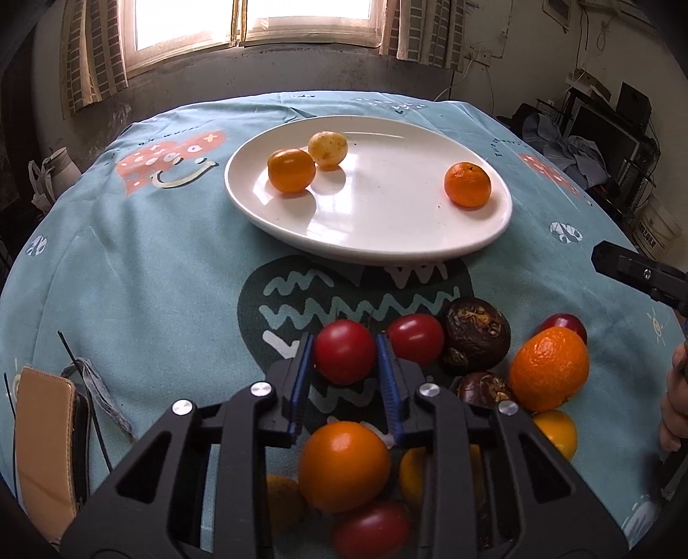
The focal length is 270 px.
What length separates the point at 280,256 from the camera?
6.75 inches

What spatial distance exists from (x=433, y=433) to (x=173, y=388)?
0.120 metres

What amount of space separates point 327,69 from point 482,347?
1094 millimetres

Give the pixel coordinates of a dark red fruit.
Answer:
[568, 324]

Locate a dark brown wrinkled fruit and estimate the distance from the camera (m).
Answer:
[475, 342], 0.119 m

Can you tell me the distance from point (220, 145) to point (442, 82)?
3.595 feet

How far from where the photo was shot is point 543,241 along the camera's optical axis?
0.670 ft

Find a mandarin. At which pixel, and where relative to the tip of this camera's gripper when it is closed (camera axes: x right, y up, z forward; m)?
[468,185], offset (0.106, 0.109, 0.068)

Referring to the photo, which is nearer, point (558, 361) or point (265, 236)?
point (558, 361)

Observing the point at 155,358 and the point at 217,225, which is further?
the point at 217,225

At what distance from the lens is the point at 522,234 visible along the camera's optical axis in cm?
20.7

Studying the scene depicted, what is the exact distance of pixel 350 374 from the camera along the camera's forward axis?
0.110 meters

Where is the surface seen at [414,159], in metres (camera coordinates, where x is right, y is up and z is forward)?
(0.081, 0.129, 0.275)

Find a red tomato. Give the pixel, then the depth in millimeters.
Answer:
(344, 351), 108 millimeters

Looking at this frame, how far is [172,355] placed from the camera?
0.378 ft

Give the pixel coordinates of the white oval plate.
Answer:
(387, 245)

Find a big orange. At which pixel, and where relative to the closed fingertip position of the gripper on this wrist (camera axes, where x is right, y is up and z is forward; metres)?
[549, 369], offset (0.093, -0.009, -0.044)

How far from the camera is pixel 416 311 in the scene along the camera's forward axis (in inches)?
5.96

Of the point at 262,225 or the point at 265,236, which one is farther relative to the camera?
the point at 265,236

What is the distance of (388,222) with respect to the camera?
0.649 ft

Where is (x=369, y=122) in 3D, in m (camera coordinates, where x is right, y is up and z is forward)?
(0.032, 0.191, 0.295)

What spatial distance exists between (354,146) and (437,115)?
9.92 inches

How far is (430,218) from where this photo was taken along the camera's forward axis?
204 millimetres
